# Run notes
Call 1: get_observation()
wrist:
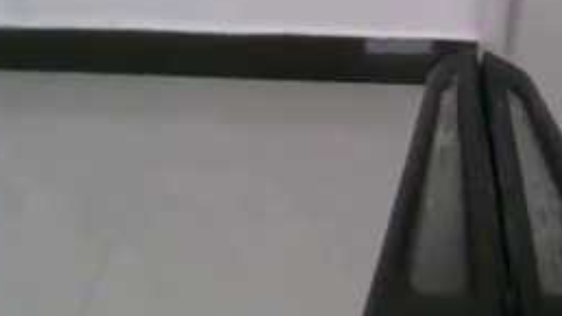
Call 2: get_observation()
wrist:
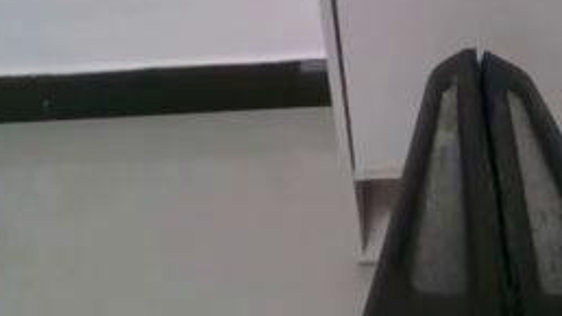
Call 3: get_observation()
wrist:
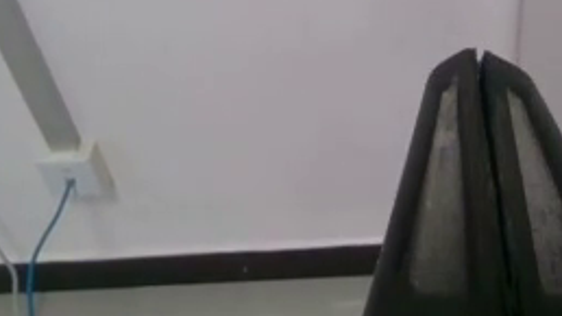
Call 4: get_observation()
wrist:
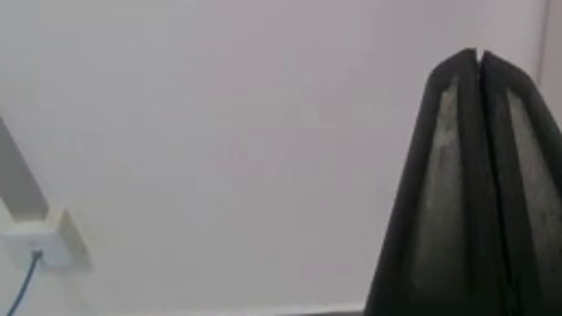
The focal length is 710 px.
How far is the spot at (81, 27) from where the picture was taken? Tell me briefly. Looks like 739 millimeters.
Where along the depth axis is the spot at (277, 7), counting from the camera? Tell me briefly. Looks like 708 millimeters.
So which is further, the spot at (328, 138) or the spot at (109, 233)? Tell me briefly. Looks like the spot at (109, 233).
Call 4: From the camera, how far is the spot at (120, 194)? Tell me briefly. Approximately 902 millimeters.
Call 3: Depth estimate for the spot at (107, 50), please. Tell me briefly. About 911 millimeters from the camera.
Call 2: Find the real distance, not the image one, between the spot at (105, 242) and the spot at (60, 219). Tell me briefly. Somewhere around 72 millimeters.
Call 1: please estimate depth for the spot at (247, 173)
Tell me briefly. 909 millimeters from the camera.
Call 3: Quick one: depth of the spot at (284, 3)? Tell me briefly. Somewhere near 845 millimeters.
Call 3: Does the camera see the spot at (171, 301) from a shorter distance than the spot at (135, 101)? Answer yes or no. no
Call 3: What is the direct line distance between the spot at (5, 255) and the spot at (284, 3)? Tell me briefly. Around 630 millimeters.
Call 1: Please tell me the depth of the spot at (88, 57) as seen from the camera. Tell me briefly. Around 1029 millimeters.
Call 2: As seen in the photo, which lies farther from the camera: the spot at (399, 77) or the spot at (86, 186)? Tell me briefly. The spot at (86, 186) is the farther one.
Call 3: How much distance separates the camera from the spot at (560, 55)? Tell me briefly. The spot at (560, 55) sits about 626 millimeters away.
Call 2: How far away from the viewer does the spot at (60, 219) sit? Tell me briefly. Maybe 914 millimeters.
